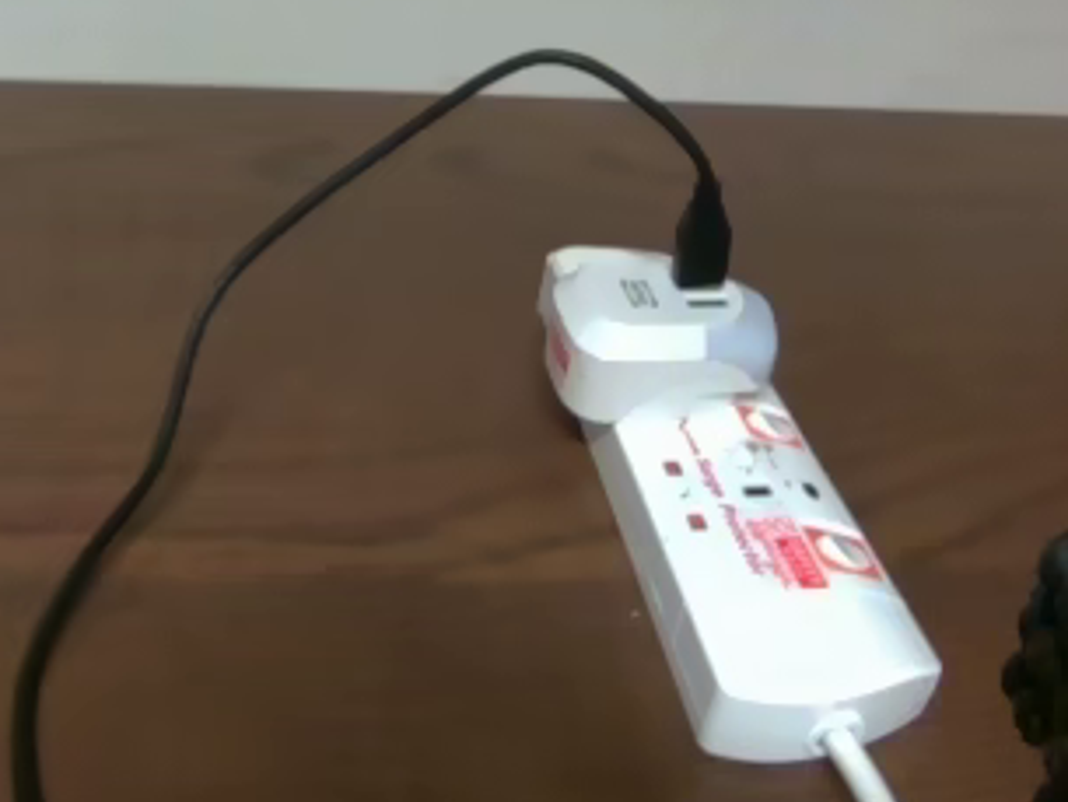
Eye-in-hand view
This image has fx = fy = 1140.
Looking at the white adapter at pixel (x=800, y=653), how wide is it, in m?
About 0.062 m.
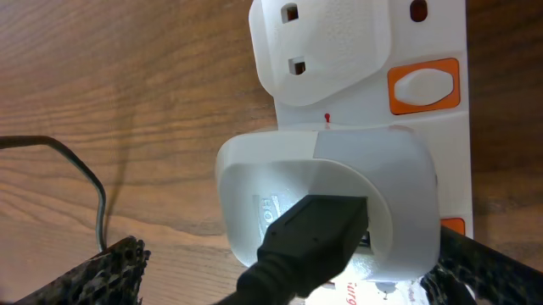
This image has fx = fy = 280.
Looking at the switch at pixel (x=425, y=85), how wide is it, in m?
About 0.011 m.
